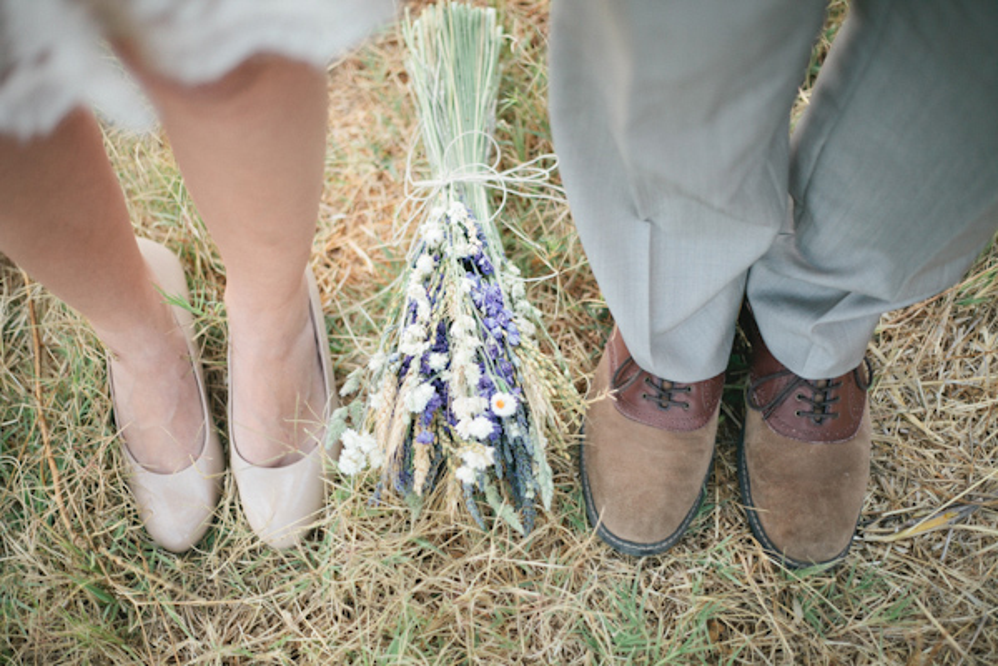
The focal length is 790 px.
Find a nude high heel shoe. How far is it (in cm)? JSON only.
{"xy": [198, 478], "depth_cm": 63.6}
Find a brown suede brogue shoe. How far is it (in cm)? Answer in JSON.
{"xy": [804, 458], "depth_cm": 60.3}
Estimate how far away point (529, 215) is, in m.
0.76
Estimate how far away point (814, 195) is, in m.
0.51
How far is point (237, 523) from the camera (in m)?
0.63
